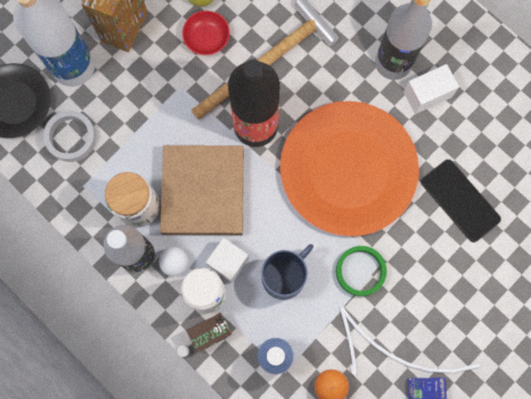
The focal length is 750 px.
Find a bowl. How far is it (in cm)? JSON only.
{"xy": [206, 32], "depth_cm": 153.1}
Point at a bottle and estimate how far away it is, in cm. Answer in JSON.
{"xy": [129, 248], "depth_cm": 127.2}
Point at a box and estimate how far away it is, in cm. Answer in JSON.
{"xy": [209, 332], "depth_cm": 136.6}
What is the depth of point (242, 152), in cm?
144.7
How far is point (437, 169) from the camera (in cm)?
146.9
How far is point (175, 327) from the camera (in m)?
1.42
